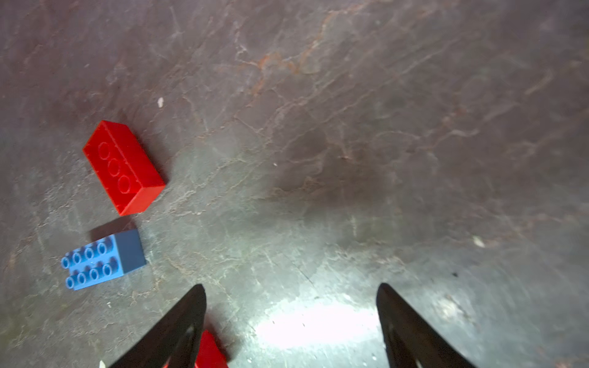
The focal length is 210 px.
Operator: If I pad the canvas so the studs-up blue brick at (107,258) ends up centred, which side needs no padding, left or right?
Robot: right
Operator: If a perception system reported the red lego brick at (129,178)'s side relative to the gripper in the camera view with left and right swapped by a bug, which side would it report, right or left?
Robot: right
Operator: If I crop the image to keep only what lies right of the gripper, will the studs-up blue brick at (107,258) still be in the crop?
Robot: no
